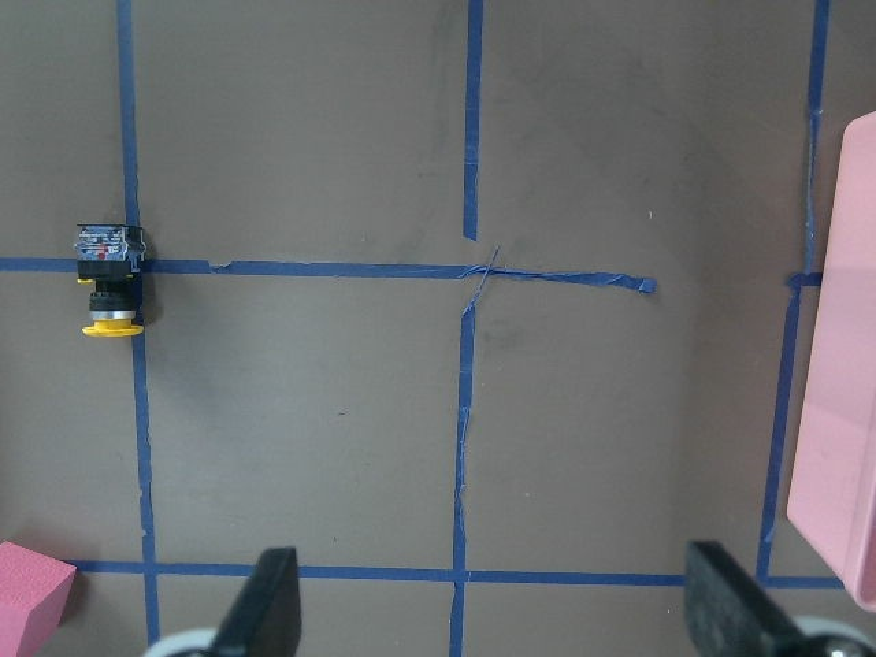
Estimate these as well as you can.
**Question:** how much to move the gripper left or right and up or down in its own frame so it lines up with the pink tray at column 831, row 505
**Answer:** To line the gripper up with the pink tray at column 831, row 505 in its own frame, it should move 9.7 inches to the right and 3.4 inches down.

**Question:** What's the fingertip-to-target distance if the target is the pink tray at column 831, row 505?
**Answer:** The pink tray at column 831, row 505 lies roughly 14.3 inches from the fingertips.

